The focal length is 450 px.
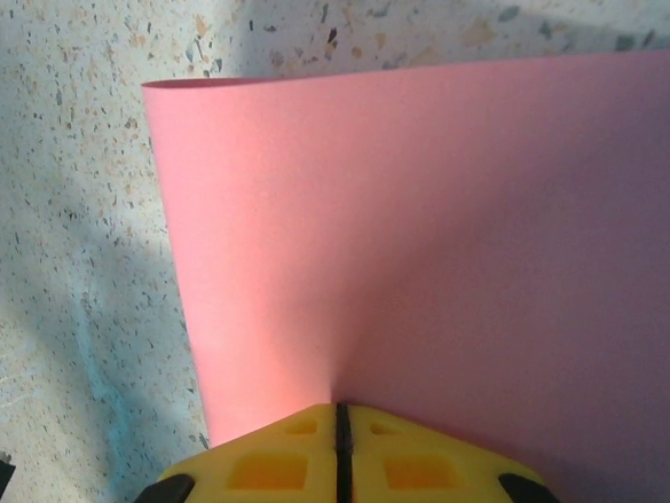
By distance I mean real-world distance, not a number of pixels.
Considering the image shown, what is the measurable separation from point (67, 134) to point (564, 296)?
0.154 meters

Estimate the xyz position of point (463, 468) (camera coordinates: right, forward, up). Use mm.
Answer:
(19, 64, -31)

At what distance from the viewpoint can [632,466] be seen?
0.063 meters

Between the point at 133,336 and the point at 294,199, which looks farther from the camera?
the point at 133,336

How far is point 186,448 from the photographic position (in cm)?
14.0

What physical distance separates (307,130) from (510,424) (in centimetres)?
6.0

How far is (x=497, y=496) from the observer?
5.7 cm

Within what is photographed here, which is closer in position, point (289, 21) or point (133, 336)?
point (289, 21)

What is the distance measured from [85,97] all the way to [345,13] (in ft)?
0.320

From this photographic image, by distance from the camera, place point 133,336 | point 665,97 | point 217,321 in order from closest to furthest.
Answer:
point 665,97
point 217,321
point 133,336

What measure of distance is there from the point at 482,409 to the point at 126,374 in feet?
0.422

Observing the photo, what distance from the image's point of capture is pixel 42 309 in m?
0.196

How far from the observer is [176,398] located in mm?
137

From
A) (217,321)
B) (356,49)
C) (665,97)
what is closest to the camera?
(665,97)

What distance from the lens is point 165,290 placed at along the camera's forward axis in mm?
128

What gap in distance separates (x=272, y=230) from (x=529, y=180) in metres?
0.047

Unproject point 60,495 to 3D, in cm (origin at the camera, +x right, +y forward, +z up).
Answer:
(-15.1, 24.2, -13.4)

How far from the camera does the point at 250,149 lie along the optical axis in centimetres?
8.6

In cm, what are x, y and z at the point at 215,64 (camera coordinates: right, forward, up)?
(-2.6, 9.7, 4.0)

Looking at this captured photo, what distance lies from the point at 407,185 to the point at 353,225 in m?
0.012

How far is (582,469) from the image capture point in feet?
0.219

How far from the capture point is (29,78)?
0.157 m

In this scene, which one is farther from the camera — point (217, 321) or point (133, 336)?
point (133, 336)
